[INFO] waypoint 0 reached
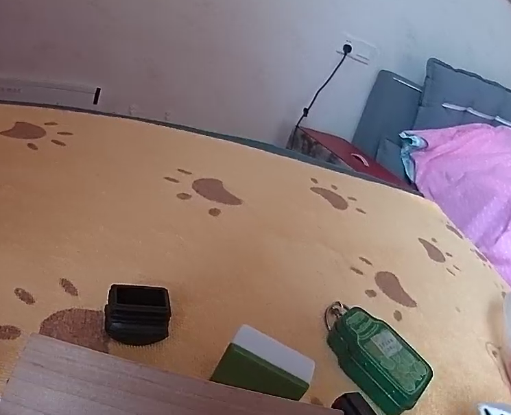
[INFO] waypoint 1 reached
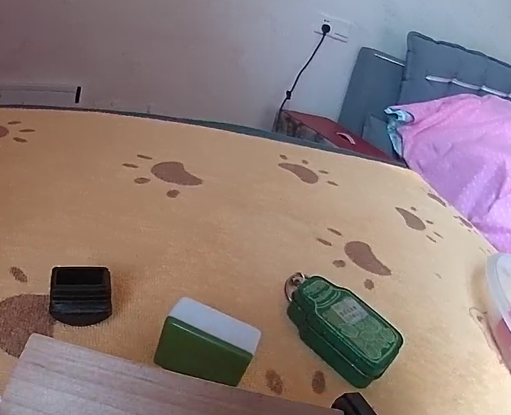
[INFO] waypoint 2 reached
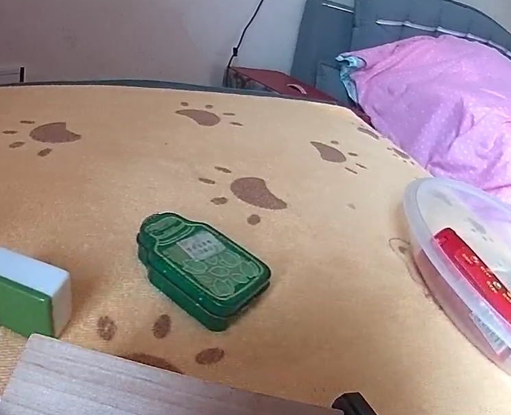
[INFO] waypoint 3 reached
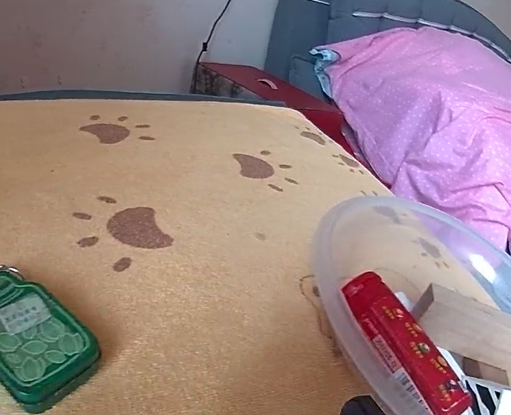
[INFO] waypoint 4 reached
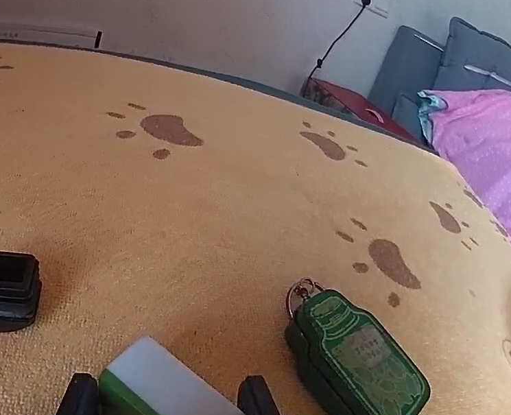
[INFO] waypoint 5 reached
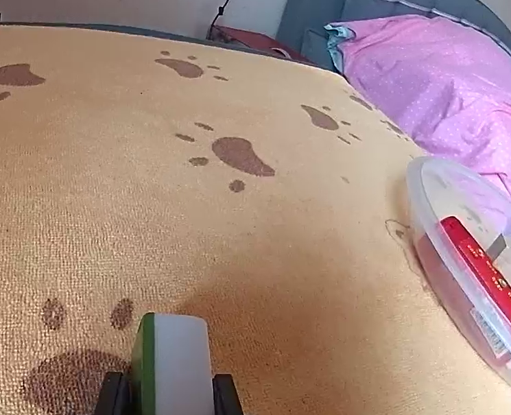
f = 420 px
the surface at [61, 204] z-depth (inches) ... 6.8
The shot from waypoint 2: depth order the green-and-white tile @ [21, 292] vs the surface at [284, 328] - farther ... surface at [284, 328]
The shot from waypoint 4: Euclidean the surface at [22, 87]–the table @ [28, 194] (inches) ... 5.0
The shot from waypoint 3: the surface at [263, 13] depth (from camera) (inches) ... 64.5
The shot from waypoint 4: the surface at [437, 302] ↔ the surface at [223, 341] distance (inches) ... 6.3
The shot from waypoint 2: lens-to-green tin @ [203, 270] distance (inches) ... 7.5
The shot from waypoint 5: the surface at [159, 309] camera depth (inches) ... 6.0
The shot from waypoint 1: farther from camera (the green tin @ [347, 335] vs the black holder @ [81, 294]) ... green tin
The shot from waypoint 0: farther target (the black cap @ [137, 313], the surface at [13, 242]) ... surface at [13, 242]
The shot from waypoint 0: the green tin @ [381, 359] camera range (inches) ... 8.4
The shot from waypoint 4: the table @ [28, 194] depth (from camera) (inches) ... 7.0
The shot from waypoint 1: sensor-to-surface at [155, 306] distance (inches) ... 8.1
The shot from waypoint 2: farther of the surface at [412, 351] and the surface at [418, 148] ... surface at [418, 148]
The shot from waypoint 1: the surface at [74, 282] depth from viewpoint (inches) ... 6.8
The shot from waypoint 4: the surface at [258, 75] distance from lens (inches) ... 61.7
